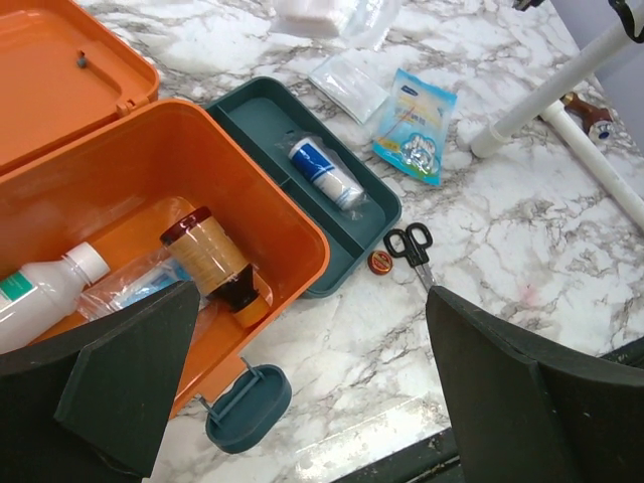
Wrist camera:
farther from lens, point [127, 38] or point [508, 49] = point [508, 49]
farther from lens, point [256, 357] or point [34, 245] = point [256, 357]
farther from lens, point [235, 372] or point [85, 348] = point [235, 372]
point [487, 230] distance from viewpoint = 50 cm
